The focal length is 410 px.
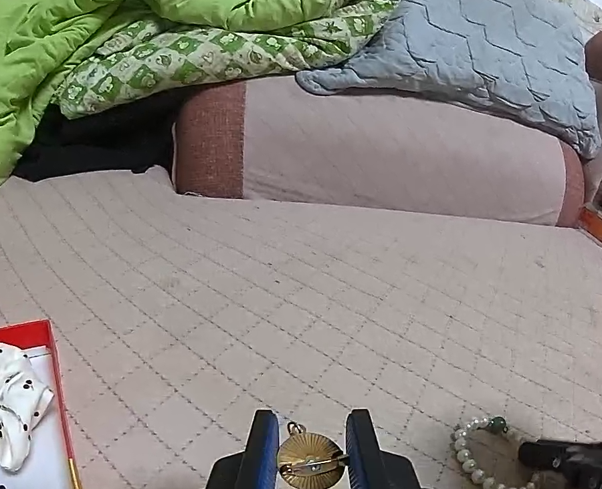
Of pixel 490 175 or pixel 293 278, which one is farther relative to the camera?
pixel 490 175

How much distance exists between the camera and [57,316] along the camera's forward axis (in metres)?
0.296

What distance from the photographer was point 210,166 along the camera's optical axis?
59.1 centimetres

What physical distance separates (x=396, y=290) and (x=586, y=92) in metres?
0.731

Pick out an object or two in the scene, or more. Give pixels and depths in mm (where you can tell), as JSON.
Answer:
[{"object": "red-rimmed white cardboard tray", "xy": [59, 398], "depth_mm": 193}, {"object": "quilted pink bedspread", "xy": [317, 296], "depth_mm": 377}, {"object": "white pearl bracelet", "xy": [484, 468]}]

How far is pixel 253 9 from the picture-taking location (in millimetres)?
541

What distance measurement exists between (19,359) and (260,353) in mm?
174

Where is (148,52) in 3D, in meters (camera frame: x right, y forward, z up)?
(-0.225, 0.541, 0.296)

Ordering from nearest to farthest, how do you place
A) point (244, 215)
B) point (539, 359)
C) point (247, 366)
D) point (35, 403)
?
point (35, 403), point (247, 366), point (539, 359), point (244, 215)

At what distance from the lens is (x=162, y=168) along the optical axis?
639 millimetres

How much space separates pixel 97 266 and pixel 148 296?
3.00 inches

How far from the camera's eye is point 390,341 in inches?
13.09

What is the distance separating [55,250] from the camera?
15.12 inches

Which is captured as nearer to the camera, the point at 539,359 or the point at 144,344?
the point at 144,344

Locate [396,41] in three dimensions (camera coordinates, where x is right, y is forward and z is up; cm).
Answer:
(14.6, 58.7, 32.9)

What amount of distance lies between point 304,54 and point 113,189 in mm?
341

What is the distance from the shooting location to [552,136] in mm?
719

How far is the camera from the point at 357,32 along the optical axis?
58.1 cm
